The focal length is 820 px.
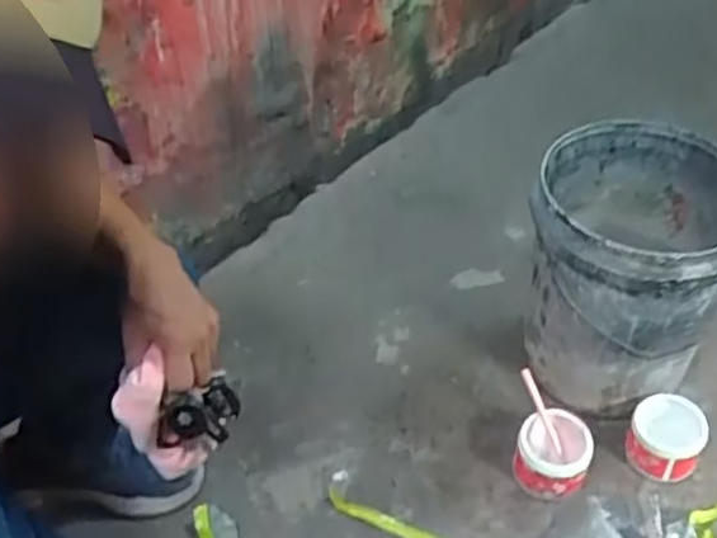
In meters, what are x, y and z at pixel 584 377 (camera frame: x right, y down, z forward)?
(0.350, 0.168, 1.260)

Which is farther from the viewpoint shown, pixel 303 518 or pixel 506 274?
pixel 506 274

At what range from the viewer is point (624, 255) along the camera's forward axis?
104.0 cm

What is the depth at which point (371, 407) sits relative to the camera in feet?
4.516

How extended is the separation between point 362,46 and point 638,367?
1.097 meters

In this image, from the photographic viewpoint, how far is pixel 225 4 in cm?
170.3

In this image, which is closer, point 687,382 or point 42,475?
point 42,475

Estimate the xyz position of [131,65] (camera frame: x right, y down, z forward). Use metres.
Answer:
(-0.417, -0.375, 1.535)

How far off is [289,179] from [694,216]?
1.054 m

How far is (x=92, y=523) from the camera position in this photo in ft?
3.902

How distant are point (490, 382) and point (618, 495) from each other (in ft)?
0.909

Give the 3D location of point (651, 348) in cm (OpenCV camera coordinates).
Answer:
(42.5, 11.5, 117.3)

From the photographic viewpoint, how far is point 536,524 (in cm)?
120.9

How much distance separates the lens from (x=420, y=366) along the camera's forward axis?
137.2 cm

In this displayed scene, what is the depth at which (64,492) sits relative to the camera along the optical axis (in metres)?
1.181

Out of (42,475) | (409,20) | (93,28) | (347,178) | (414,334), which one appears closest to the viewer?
(93,28)

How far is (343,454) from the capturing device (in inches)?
51.26

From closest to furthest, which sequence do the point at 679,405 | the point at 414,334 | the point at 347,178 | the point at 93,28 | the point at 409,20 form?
the point at 93,28, the point at 679,405, the point at 414,334, the point at 347,178, the point at 409,20

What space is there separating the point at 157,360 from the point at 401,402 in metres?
0.649

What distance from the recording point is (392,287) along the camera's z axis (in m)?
1.821

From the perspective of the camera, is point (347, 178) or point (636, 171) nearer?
point (636, 171)

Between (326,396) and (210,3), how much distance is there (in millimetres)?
842

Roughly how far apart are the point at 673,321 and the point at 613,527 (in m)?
0.294
